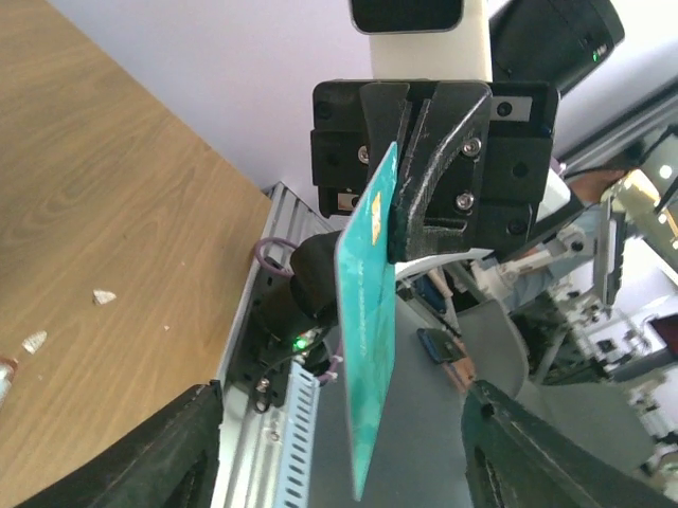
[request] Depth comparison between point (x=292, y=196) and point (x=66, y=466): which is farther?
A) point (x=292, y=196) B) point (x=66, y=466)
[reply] A) point (x=292, y=196)
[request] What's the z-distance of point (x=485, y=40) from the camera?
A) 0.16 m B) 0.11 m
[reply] A) 0.16 m
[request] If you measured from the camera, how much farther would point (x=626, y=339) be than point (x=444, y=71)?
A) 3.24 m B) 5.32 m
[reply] A) 3.24 m
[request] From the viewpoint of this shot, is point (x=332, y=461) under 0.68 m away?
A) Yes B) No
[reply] A) Yes
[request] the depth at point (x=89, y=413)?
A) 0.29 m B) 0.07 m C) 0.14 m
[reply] A) 0.29 m
